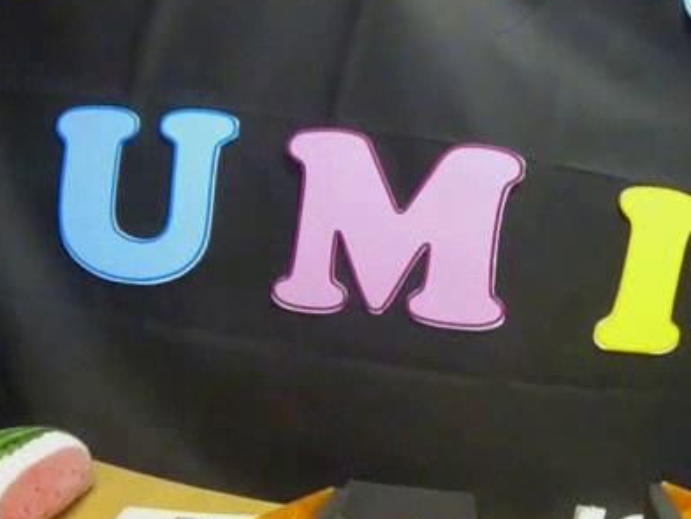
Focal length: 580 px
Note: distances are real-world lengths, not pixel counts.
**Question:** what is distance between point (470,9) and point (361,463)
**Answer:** Approx. 87.3 cm.

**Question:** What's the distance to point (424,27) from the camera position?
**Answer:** Approx. 85.4 cm.

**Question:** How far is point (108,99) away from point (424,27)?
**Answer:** Approx. 55.8 cm.

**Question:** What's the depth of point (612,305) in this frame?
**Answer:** Approx. 85.7 cm.

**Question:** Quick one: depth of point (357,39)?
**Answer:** Approx. 87.0 cm.

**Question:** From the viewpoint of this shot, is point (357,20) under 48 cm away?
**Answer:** No.

